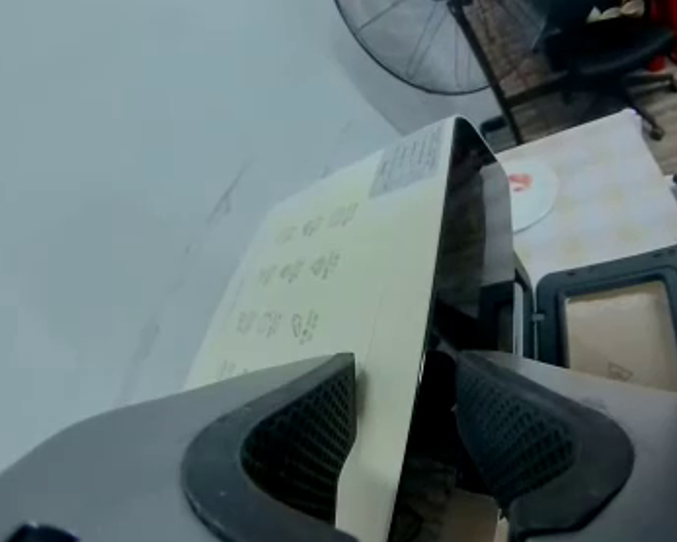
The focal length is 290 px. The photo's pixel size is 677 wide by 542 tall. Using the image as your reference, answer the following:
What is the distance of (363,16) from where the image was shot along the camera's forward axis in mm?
598

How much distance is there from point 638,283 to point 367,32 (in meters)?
0.82

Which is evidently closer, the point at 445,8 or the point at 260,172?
the point at 260,172

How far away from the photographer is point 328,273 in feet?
0.46

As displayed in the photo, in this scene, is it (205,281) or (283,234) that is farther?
(205,281)

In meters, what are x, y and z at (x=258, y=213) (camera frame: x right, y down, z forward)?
(-0.146, -0.100, 0.530)

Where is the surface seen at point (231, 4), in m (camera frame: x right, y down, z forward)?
(-0.270, -0.561, 0.484)

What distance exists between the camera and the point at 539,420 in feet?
0.19

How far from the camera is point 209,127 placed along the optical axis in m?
0.47

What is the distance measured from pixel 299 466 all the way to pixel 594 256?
380mm

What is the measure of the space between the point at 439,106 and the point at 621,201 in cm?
102.6

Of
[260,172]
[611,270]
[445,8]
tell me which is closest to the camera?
[611,270]

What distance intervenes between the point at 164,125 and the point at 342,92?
47.1 centimetres

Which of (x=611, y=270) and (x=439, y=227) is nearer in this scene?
(x=439, y=227)

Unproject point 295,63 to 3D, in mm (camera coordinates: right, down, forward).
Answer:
(-123, -486, 600)

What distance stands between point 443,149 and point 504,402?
110 millimetres

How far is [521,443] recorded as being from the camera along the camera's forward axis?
0.07 m

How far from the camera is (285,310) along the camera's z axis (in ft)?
0.49

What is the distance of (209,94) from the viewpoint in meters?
0.47

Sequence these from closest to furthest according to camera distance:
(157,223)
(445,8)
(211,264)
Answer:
(157,223), (211,264), (445,8)

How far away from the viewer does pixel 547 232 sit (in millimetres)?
337

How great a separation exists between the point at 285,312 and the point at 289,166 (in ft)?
1.62

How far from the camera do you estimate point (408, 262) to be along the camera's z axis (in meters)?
0.12
